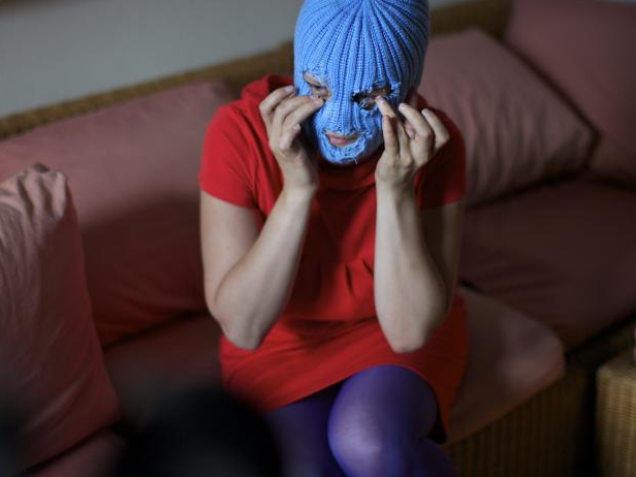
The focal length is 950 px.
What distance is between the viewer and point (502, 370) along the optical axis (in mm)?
1689

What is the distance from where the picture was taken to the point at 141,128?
1835mm

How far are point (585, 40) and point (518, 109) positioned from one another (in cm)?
28

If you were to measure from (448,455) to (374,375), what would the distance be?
0.20 m

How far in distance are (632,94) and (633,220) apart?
0.32 meters

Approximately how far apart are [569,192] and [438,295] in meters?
1.03

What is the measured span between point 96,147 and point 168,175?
145 millimetres

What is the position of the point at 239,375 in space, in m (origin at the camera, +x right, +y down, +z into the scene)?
(-0.13, 0.22, 1.52)

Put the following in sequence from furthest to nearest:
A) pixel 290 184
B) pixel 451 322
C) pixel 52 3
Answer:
pixel 52 3, pixel 451 322, pixel 290 184

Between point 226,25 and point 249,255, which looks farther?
point 226,25

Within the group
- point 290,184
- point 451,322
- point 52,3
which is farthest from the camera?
point 52,3

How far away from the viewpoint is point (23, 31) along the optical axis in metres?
1.91

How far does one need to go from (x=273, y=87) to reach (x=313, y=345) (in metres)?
0.42

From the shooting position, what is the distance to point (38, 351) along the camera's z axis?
1371 millimetres

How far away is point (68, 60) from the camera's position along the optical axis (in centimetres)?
199

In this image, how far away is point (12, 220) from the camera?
1407 mm

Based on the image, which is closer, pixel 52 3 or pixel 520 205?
pixel 52 3

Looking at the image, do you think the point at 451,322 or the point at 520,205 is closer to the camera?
the point at 451,322

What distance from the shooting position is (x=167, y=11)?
6.95 ft

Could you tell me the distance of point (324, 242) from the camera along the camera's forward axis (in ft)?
5.01

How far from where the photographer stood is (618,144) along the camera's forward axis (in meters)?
2.33

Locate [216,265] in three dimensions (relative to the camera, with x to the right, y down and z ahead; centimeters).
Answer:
(-15, 4, 144)

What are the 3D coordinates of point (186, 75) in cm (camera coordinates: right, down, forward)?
(-29, -36, 211)
